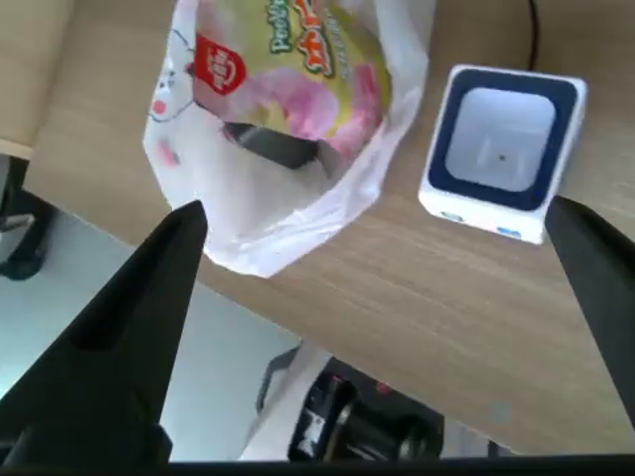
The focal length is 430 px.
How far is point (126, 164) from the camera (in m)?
0.542
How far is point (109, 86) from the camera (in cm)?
58.0
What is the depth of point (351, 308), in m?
0.391
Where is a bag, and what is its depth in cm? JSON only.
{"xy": [281, 200], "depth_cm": 42.2}
